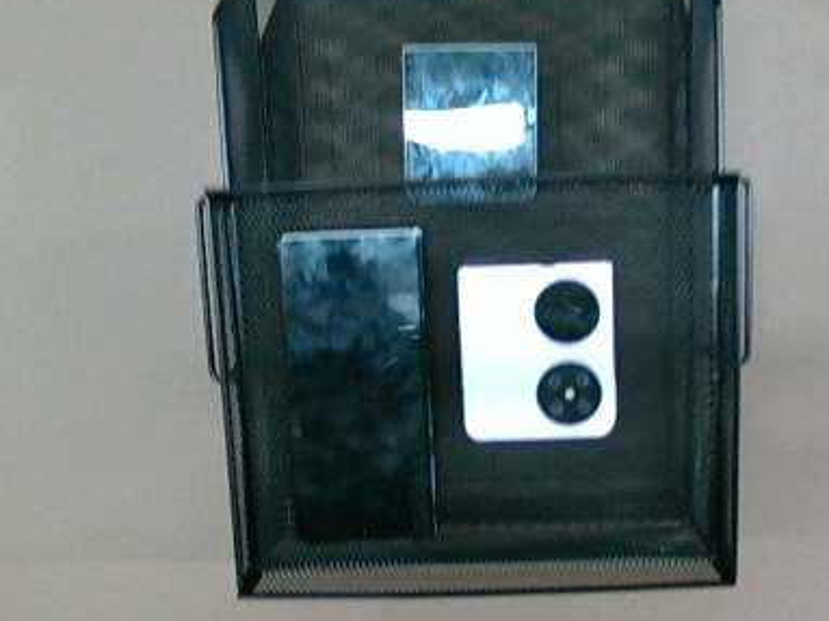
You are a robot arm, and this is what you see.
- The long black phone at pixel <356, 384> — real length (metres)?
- Around 0.160 m, longest side.
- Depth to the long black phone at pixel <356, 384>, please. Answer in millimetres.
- About 423 mm.
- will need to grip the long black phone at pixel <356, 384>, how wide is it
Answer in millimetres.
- I'd estimate 69 mm.
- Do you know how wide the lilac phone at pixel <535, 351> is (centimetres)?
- My estimate is 7.5 cm.
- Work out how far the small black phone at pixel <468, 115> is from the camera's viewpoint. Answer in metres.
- Looks like 0.462 m.
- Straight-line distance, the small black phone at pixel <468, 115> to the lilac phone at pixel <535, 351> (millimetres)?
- ~144 mm
